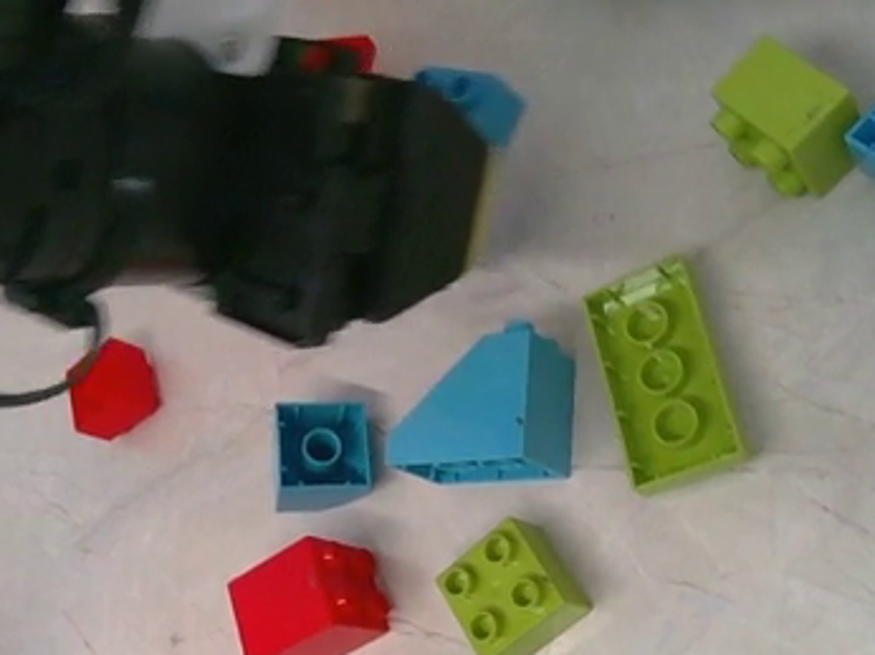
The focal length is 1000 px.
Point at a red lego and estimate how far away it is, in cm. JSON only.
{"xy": [309, 603], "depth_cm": 31.7}
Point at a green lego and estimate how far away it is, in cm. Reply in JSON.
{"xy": [512, 590], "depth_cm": 28.4}
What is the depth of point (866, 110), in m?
0.27
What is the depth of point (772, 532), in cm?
26.4
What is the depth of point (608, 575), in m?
0.29
